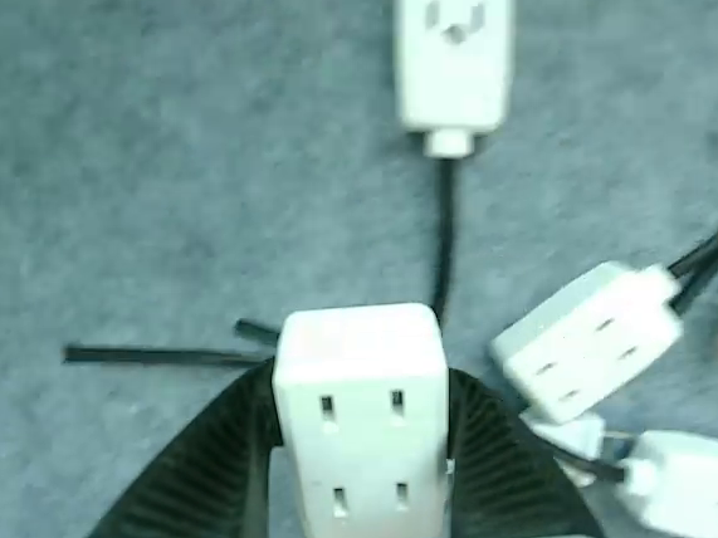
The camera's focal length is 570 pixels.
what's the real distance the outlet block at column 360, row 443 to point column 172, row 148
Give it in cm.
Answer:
Somewhere around 11.5 cm.
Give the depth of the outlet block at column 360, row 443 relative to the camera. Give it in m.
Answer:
That's 0.109 m.
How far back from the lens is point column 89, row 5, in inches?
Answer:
Point column 89, row 5 sits about 6.8 in away.
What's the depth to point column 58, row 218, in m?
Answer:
Estimated at 0.183 m.
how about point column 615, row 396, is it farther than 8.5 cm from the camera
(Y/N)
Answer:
Y.
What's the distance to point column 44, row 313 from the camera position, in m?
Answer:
The depth is 0.189 m.
